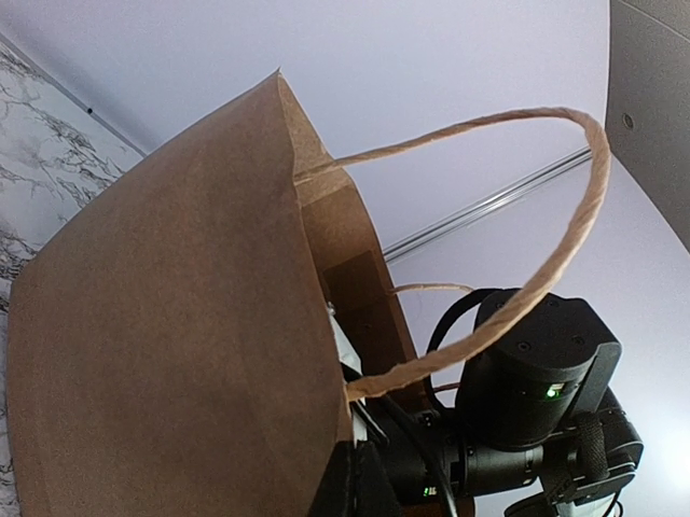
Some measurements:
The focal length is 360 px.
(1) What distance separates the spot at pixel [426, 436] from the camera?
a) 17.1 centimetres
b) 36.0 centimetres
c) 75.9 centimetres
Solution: a
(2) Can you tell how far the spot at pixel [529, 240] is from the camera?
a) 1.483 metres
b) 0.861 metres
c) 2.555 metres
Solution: b
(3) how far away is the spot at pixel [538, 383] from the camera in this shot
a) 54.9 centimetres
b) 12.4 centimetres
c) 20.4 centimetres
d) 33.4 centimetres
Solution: b
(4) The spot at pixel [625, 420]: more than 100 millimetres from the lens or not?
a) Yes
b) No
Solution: a
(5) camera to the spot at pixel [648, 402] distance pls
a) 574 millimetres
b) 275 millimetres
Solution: a
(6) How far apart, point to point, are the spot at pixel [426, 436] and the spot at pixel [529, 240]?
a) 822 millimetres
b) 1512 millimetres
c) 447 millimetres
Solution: a
